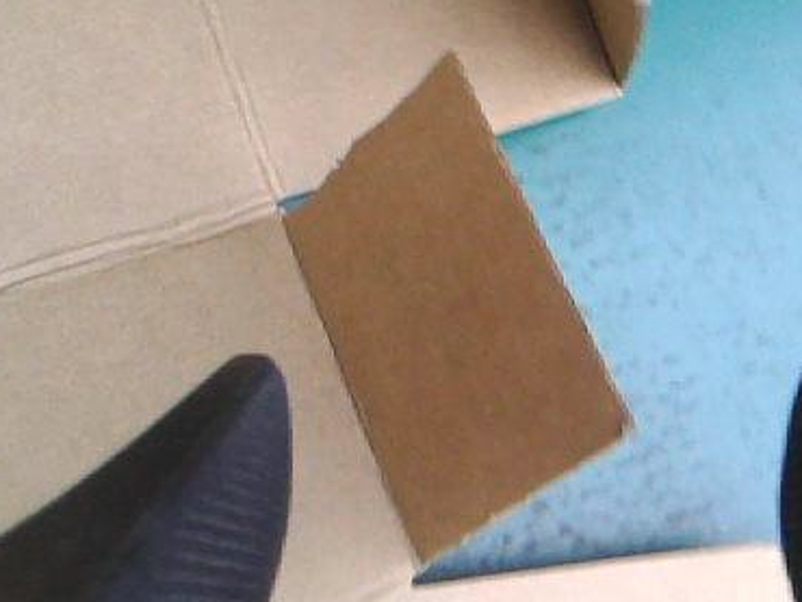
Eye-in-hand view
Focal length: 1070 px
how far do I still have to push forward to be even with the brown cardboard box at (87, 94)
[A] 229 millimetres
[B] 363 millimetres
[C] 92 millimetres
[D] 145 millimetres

[D] 145 millimetres

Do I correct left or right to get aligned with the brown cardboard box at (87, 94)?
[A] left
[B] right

[A] left

